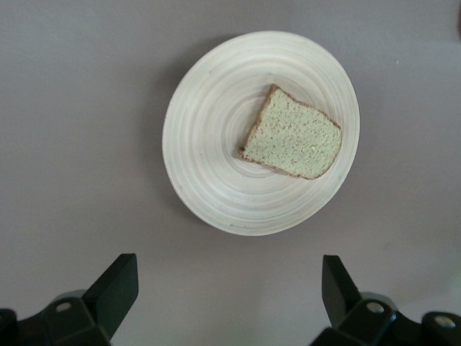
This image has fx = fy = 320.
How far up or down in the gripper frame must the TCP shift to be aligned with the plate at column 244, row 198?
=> The up/down offset of the plate at column 244, row 198 from the tool axis, in the gripper frame, is 3 centimeters down.
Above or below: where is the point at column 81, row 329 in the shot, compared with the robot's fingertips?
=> The point at column 81, row 329 appears below the robot's fingertips in the shot.
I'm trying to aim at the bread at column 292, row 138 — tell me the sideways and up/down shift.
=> 7 centimeters right and 6 centimeters up to line up with the bread at column 292, row 138.
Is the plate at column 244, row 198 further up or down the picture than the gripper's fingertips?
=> The plate at column 244, row 198 is further up in the picture.
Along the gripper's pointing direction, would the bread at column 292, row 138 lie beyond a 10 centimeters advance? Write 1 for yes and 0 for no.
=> 1
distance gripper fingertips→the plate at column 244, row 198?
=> It measures 33 centimeters.
